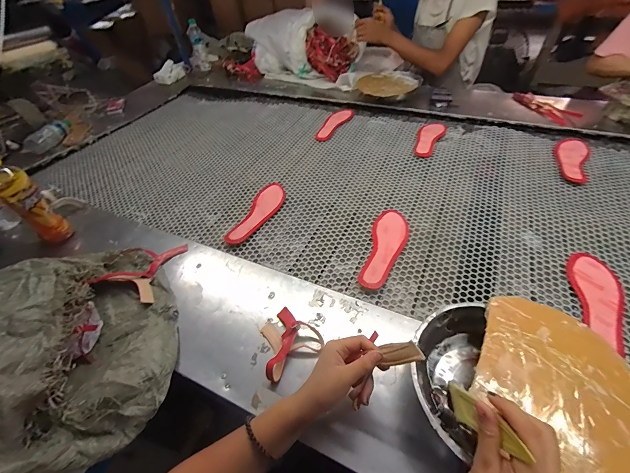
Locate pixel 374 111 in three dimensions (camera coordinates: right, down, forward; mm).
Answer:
(232, -486, 1138)

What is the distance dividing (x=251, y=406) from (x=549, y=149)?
103.3 centimetres

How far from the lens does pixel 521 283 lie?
0.576 meters

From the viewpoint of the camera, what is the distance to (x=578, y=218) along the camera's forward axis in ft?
2.233

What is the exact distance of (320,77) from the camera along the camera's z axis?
135.0 cm

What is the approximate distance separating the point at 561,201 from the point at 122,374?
996mm

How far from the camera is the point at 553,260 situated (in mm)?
604

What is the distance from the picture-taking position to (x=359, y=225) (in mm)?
722

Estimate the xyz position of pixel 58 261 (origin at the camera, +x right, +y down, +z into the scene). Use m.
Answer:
(-0.461, 0.044, 0.527)

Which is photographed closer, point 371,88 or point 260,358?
point 260,358

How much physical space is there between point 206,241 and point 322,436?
500 mm

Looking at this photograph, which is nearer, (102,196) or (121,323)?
(121,323)

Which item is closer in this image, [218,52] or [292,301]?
[292,301]

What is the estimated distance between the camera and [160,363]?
480 mm

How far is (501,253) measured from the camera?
2.063ft

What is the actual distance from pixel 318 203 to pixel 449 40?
0.908 meters

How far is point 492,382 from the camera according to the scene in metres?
0.360

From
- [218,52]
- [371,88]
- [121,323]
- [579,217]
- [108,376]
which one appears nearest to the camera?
[108,376]

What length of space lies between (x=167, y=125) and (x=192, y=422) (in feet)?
3.518

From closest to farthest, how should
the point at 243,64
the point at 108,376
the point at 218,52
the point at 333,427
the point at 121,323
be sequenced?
the point at 333,427, the point at 108,376, the point at 121,323, the point at 243,64, the point at 218,52

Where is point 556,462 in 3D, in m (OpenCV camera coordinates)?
(0.205, 0.192, 0.249)

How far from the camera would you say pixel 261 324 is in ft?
1.704

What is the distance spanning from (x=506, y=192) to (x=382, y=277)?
45.0cm
